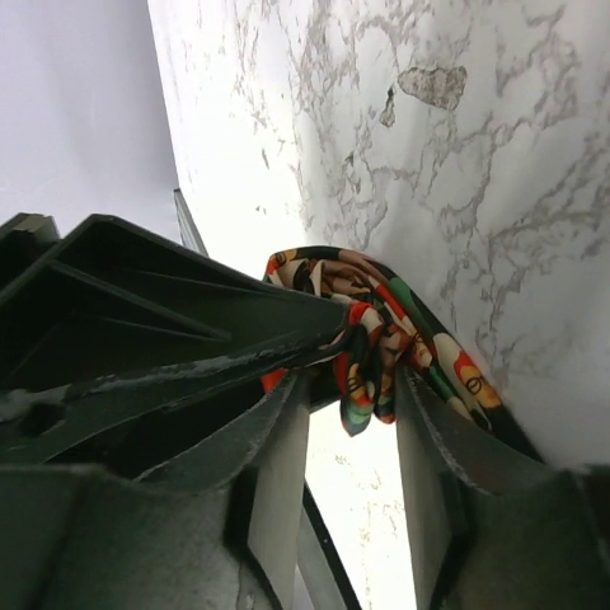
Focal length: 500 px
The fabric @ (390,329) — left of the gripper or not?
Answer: no
